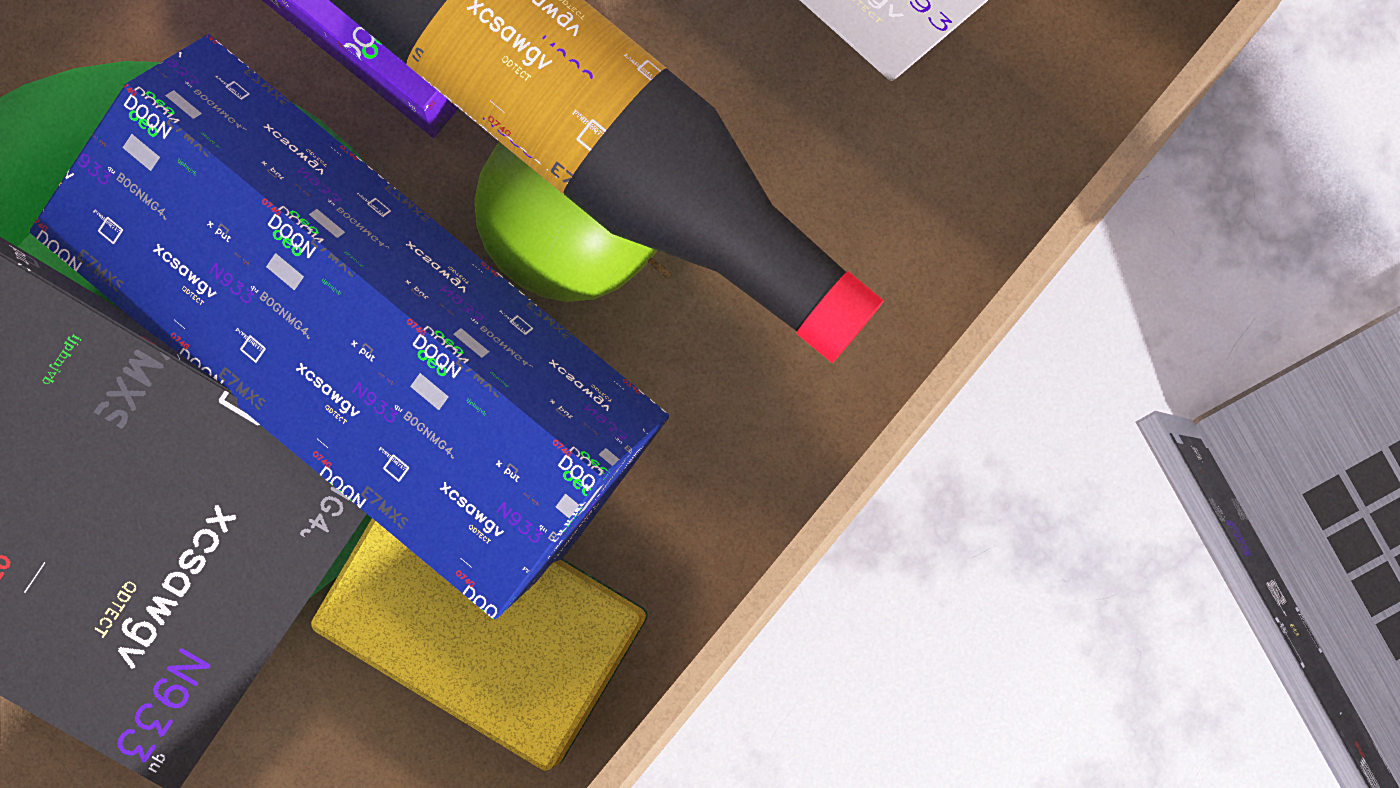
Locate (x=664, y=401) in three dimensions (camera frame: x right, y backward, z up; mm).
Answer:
(-14, -2032, -3)

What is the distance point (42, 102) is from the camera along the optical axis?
202.9cm

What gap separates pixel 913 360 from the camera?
6.672 ft

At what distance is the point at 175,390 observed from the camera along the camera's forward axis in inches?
76.48

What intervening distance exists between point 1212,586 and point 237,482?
379 millimetres

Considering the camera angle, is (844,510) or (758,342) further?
(758,342)

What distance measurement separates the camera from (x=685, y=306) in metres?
2.036

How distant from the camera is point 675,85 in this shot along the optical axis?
1923mm

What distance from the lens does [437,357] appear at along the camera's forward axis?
1912 millimetres

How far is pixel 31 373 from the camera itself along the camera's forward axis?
1.929 meters

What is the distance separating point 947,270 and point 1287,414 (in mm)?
142

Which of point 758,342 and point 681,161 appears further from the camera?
point 758,342

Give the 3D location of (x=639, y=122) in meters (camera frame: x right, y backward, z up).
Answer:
(-0.022, -1.908, 0.099)

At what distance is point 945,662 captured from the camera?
202.4cm

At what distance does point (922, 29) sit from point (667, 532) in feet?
0.745

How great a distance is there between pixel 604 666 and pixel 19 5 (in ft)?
1.150

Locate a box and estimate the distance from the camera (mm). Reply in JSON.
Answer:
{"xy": [348, 322], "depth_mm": 1921}
